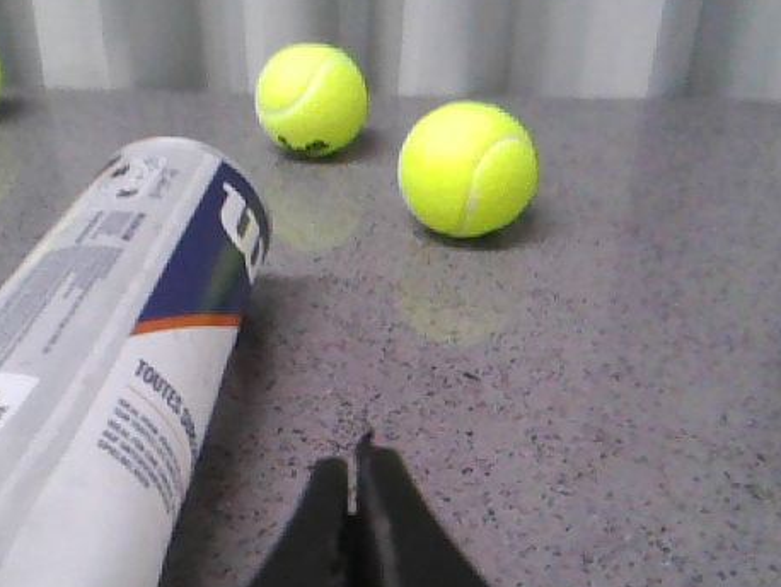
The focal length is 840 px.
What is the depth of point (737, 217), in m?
0.446
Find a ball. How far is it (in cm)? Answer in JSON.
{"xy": [311, 91], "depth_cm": 48.1}
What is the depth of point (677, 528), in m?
0.253
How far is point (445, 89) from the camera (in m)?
0.635
